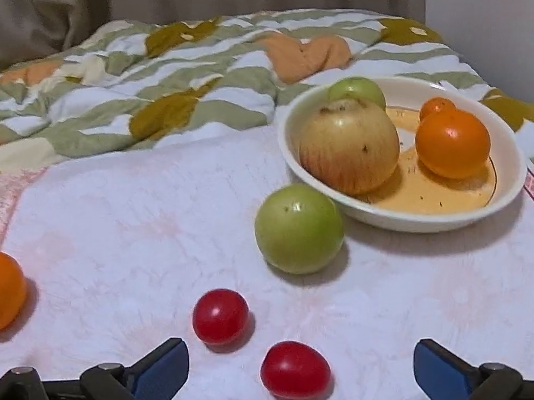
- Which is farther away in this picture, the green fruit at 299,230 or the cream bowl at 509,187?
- the cream bowl
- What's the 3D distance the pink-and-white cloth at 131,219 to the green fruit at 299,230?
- 14.5 cm
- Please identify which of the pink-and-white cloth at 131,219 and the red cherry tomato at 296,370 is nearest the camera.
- the red cherry tomato
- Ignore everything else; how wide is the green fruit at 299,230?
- 5.4 cm
